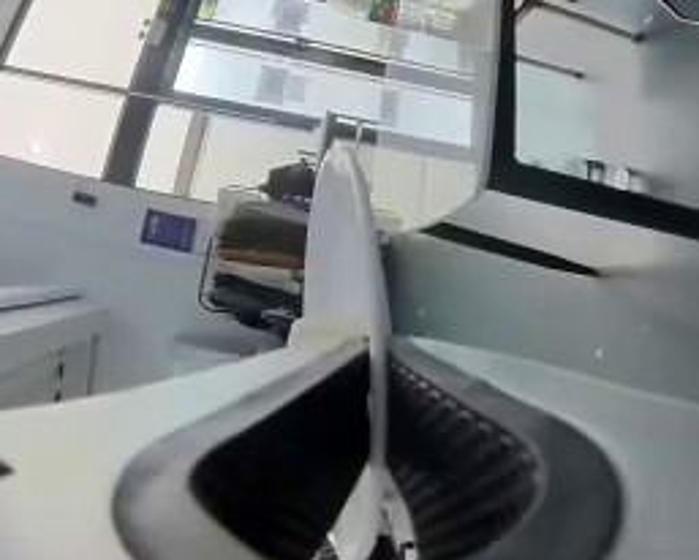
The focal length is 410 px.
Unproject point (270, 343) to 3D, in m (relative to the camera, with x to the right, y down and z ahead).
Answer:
(-0.664, 0.554, 3.613)

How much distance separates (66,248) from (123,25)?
7.861 feet

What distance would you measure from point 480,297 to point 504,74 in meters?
1.636

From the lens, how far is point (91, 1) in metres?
3.420

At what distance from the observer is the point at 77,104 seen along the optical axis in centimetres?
350.0

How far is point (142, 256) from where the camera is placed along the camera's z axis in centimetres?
346.6

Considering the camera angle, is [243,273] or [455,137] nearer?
[455,137]

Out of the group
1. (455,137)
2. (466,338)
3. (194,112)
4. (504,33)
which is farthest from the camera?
(194,112)

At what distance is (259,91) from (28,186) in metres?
2.443

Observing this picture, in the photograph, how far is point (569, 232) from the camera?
1.308 meters

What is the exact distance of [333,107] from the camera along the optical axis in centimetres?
394.5

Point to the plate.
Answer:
(349, 273)

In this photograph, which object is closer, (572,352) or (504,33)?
(504,33)

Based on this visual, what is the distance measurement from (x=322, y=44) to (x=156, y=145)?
204.1cm

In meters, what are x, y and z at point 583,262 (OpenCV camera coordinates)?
(0.752, -0.021, 1.241)

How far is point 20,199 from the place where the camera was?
10.699ft

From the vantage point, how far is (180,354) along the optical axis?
3.126 m

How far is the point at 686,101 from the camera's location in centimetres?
78.7
